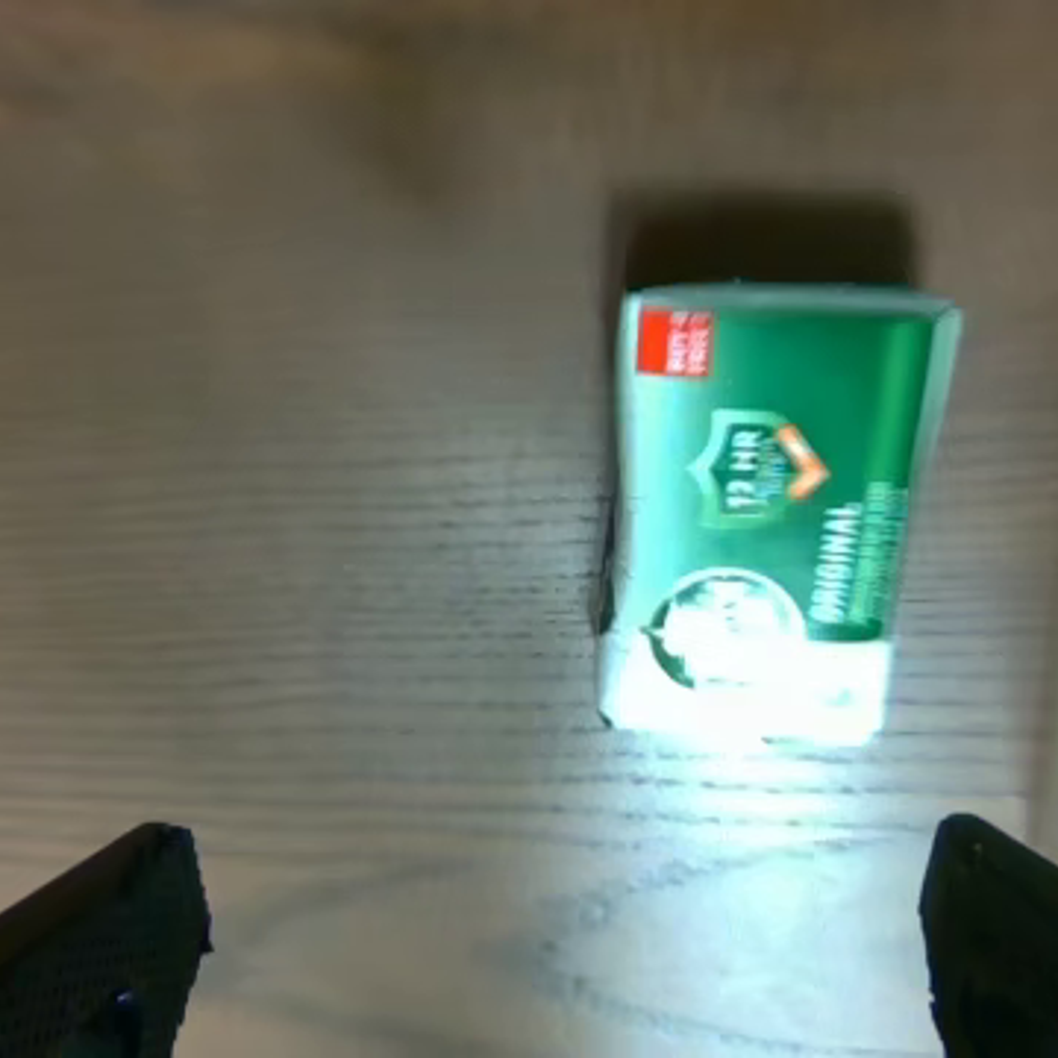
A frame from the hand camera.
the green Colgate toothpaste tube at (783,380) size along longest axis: 8.6 cm
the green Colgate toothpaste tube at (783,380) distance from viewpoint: 16.1 cm
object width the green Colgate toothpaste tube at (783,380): 5.1 cm
